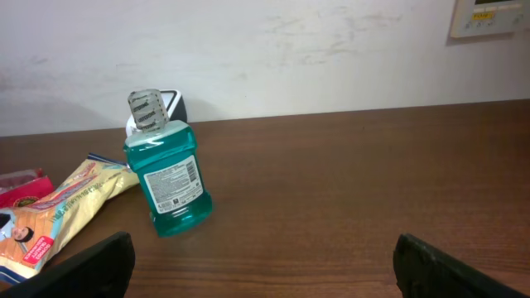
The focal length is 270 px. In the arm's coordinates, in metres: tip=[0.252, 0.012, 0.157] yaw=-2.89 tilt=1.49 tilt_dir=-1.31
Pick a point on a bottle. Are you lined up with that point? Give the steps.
Bottle: pixel (159, 148)
Spot straight below the gripper: below the picture
Offset right in the picture ≈ -0.115 m
Offset up in the picture ≈ 0.177 m
Picture right, in the arm's axes = (cos(yaw), sin(yaw)) = (cos(-2.89), sin(-2.89)) = (-0.969, -0.249)
Picture up, in the arm's axes = (-sin(yaw), cos(yaw)) = (0.249, -0.969)
Move = offset right × picture right + offset up × picture up = -0.115 × (-0.969, -0.249) + 0.177 × (0.249, -0.969) = (0.156, -0.143) m
Goal = tip + move = (0.252, 0.012) + (0.156, -0.143) = (0.408, -0.131) m
Length of the move = √(0.156² + (-0.143)²) = 0.212 m
Lined up (within 0.02 m)? 0.212 ≥ 0.02, so no
